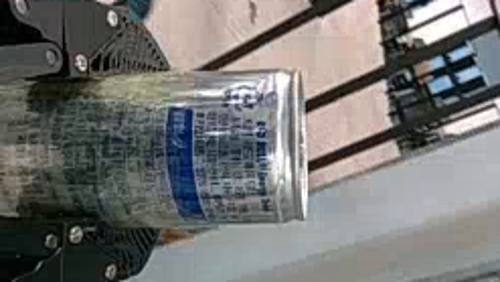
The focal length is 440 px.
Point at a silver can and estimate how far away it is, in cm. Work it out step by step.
Location: (154, 151)
Edge pixels: (121, 78), (124, 226)
Apparent size = √((124 - 121)² + (226 - 78)²) = 148 px
Physical size ≈ 5.0 cm
Distance from the camera = focal length · physical size / apparent size = 440 · 5.0 / 148 = 14.9 cm
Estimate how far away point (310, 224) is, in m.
0.256
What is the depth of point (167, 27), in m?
1.286
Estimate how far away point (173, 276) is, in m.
0.292
